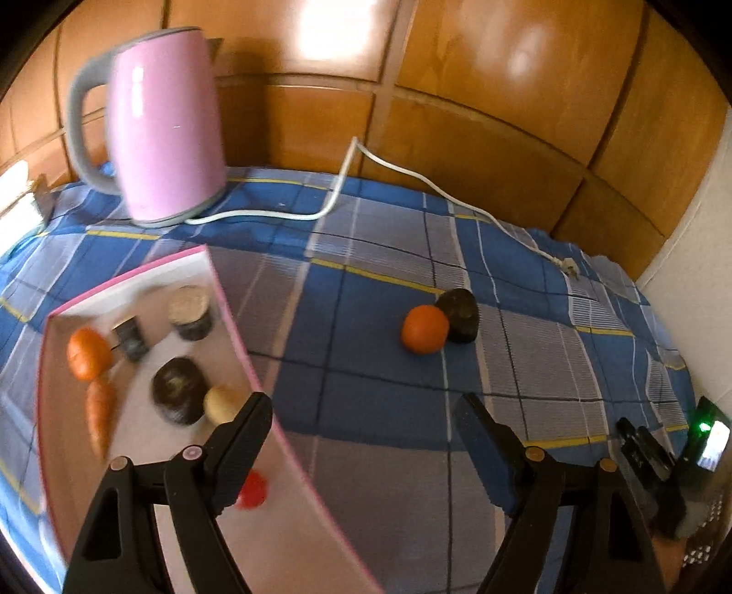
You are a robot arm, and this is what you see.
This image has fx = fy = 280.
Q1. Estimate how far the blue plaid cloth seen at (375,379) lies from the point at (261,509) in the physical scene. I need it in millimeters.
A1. 117 millimeters.

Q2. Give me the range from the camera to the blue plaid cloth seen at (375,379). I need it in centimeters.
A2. 19.7 centimeters.

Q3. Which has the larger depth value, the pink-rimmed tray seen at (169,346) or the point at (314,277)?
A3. The point at (314,277).

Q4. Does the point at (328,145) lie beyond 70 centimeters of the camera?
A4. No.

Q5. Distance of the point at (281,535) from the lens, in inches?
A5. 4.6 inches.

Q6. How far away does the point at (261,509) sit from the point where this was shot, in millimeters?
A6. 123 millimeters.

